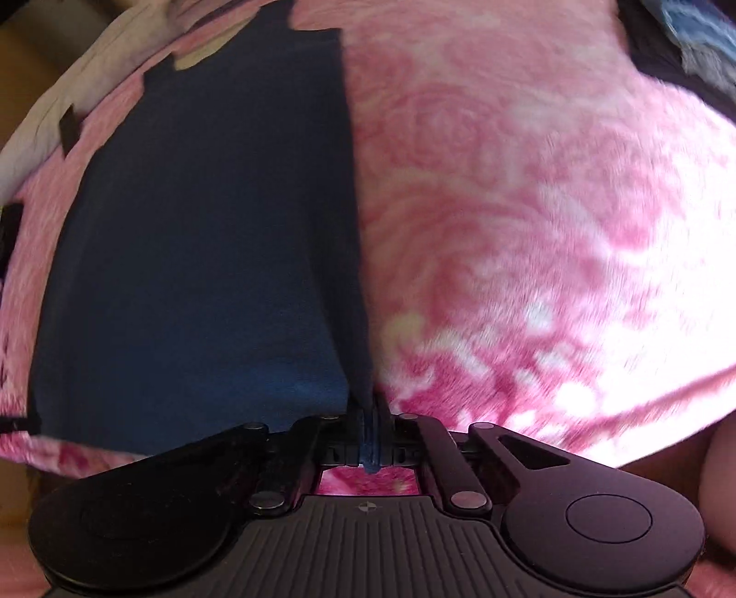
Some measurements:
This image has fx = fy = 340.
camera range to pixel [434, 590] - 1.3 inches
pixel [483, 512] distance from viewpoint - 2.0 inches
distance between pixel [434, 590] and pixel [483, 512] - 0.8 inches
